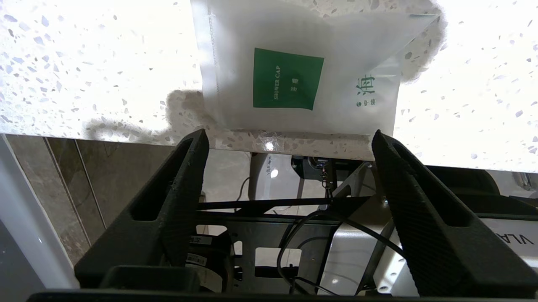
Prompt: What's the grasp width for the green label at (286, 71)?
Response: about 3.1cm

